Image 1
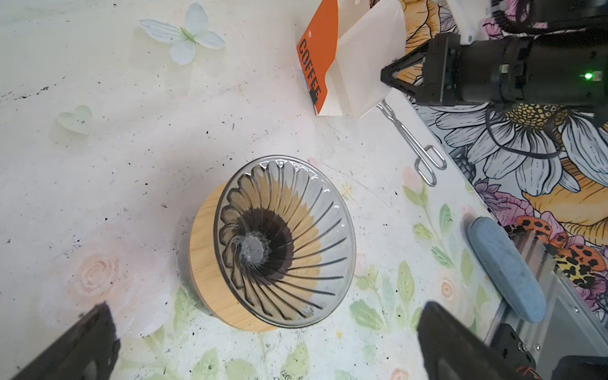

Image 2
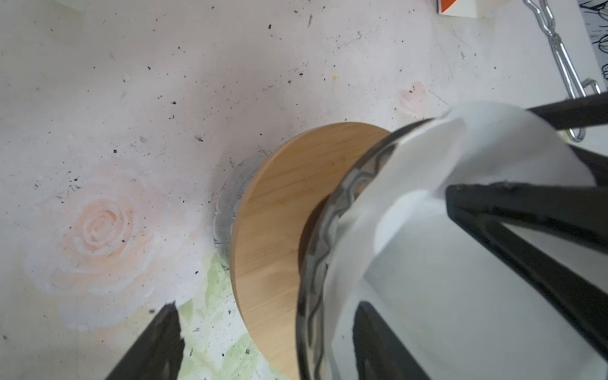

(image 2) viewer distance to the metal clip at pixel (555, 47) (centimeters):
38
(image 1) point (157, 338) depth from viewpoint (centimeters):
31
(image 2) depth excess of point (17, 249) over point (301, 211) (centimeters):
4
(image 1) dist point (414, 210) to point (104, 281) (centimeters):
44
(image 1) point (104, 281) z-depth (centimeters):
29
